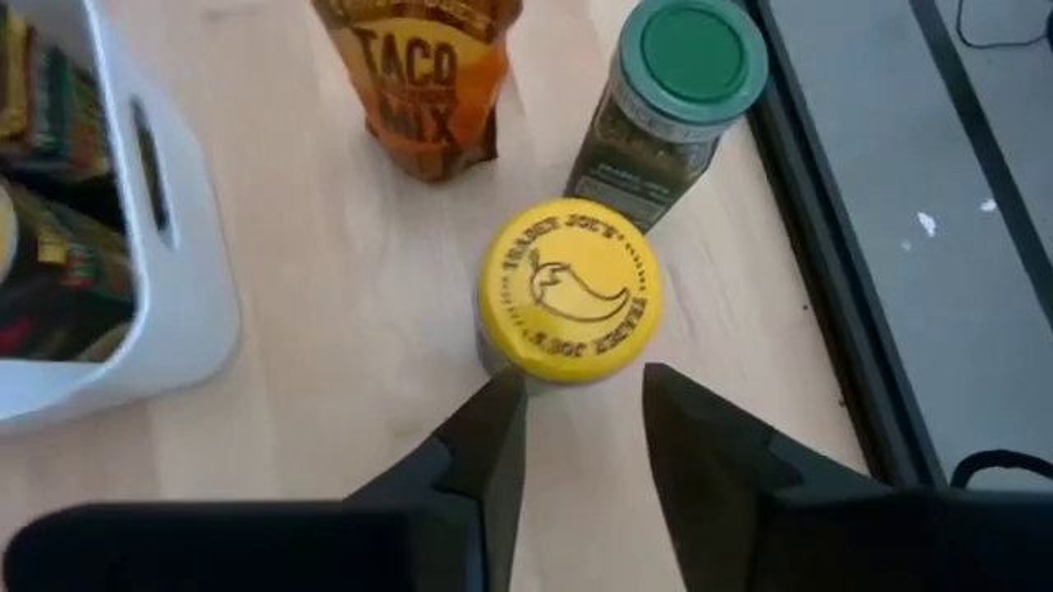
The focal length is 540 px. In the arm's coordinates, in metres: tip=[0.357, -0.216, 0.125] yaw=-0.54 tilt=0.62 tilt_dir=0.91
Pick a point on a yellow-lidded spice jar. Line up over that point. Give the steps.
Yellow-lidded spice jar: pixel (568, 313)
Where the gripper would land: (563, 400)
Gap right in the image ~ 0.000 m
Gap up in the image ~ 0.021 m
Image right, in the arm's axes = (cos(yaw), sin(yaw)) = (cos(-0.54), sin(-0.54)) = (0.858, -0.514)
Image up, in the arm's axes = (-sin(yaw), cos(yaw)) = (0.514, 0.858)
Move = gap right * image right + gap up * image up = 0.000 * (0.858, -0.514) + 0.021 * (0.514, 0.858) = (0.011, 0.018) m
Target = tip + move = (0.357, -0.216) + (0.011, 0.018) = (0.368, -0.198) m
Distance to move = sqrt(0.011**2 + 0.018**2) = 0.021 m
Lined up already (within 0.02 m)? 0.021 >= 0.02, so no
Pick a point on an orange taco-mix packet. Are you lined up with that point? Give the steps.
Orange taco-mix packet: pixel (413, 84)
Where the gripper would land: (563, 400)
Gap right in the image ~ -0.047 m
Gap up in the image ~ 0.109 m
Image right, in the arm's axes = (cos(yaw), sin(yaw)) = (cos(-0.54), sin(-0.54)) = (0.858, -0.514)
Image up, in the arm's axes = (-sin(yaw), cos(yaw)) = (0.514, 0.858)
Move = gap right * image right + gap up * image up = -0.047 * (0.858, -0.514) + 0.109 * (0.514, 0.858) = (0.016, 0.118) m
Target = tip + move = (0.357, -0.216) + (0.016, 0.118) = (0.373, -0.098) m
Distance to move = sqrt(0.016**2 + 0.118**2) = 0.119 m
Lined up (within 0.02 m)? 0.119 >= 0.02, so no
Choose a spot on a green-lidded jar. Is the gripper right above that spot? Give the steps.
Green-lidded jar: pixel (675, 97)
Where the gripper would land: (563, 400)
Gap right in the image ~ 0.033 m
Gap up in the image ~ 0.085 m
Image right, in the arm's axes = (cos(yaw), sin(yaw)) = (cos(-0.54), sin(-0.54)) = (0.858, -0.514)
Image up, in the arm's axes = (-sin(yaw), cos(yaw)) = (0.514, 0.858)
Move = gap right * image right + gap up * image up = 0.033 * (0.858, -0.514) + 0.085 * (0.514, 0.858) = (0.072, 0.056) m
Target = tip + move = (0.357, -0.216) + (0.072, 0.056) = (0.429, -0.160) m
Distance to move = sqrt(0.072**2 + 0.056**2) = 0.091 m
Lined up (within 0.02 m)? 0.091 >= 0.02, so no
